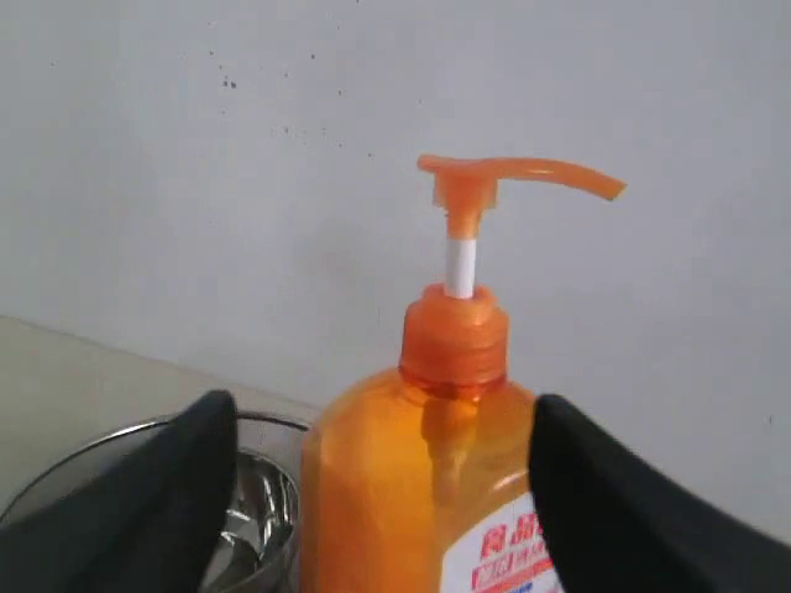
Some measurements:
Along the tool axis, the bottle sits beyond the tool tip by 4 centimetres.
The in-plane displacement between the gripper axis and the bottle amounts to 1 centimetre right and 6 centimetres down.
